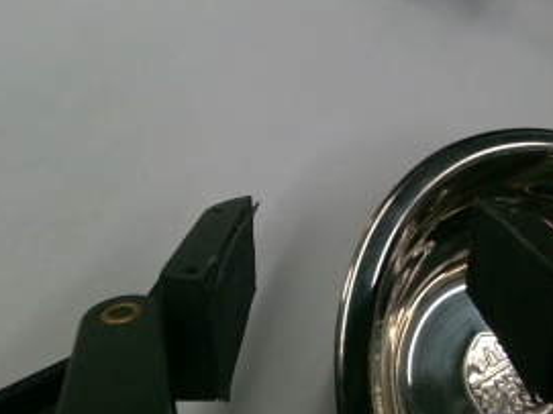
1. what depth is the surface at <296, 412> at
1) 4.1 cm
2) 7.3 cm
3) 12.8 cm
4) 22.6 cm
3) 12.8 cm
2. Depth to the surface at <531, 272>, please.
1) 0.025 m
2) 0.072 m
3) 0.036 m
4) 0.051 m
2) 0.072 m
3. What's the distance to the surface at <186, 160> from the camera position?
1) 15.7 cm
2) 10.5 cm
1) 15.7 cm
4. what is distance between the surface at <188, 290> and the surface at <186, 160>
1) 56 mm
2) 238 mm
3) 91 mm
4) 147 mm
3) 91 mm
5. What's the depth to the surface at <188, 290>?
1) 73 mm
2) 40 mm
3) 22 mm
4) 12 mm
1) 73 mm
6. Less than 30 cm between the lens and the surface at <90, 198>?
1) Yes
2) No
1) Yes
